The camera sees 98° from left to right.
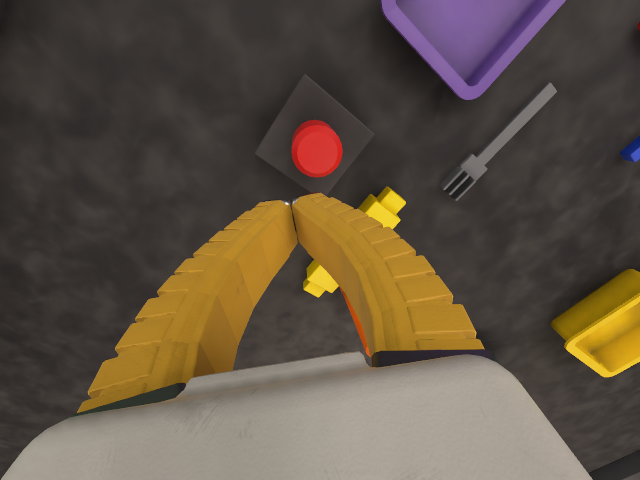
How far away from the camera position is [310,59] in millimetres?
279

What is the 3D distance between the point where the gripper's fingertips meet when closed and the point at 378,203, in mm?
187

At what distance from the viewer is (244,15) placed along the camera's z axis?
0.846ft

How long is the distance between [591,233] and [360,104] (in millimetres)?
397

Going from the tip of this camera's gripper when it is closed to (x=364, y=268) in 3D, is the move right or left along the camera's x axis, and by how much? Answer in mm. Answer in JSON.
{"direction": "right", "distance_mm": 30}

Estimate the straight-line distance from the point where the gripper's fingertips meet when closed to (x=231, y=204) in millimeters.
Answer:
205

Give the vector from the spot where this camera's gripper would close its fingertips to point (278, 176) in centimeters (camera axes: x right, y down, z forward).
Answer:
(-3.5, -6.4, 16.6)

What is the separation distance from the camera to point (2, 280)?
1.227ft

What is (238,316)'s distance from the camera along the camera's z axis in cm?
10.7

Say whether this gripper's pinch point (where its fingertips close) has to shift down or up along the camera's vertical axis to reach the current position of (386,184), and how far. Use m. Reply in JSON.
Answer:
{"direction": "up", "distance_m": 0.057}

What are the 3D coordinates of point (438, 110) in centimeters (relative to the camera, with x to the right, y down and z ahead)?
(13.3, -14.5, 31.1)

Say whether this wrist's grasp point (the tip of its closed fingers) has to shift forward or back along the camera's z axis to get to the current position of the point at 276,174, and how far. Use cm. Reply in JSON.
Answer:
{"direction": "forward", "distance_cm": 16.5}

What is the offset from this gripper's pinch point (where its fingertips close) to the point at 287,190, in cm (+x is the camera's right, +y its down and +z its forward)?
(-2.5, -4.9, 17.6)

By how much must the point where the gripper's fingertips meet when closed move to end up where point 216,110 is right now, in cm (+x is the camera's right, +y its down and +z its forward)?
(-9.4, -12.5, 12.7)

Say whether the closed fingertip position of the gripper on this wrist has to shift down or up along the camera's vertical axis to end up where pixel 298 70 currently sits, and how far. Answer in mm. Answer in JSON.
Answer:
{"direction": "up", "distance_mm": 160}

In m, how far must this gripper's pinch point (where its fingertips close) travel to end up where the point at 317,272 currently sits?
0.21

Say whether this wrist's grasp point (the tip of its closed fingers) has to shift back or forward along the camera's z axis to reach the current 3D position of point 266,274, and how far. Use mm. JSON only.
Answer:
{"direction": "back", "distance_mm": 34}

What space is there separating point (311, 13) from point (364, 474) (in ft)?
1.09

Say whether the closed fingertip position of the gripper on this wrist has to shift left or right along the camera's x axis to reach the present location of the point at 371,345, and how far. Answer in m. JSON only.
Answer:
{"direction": "right", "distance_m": 0.031}

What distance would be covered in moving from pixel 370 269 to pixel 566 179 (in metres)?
0.42
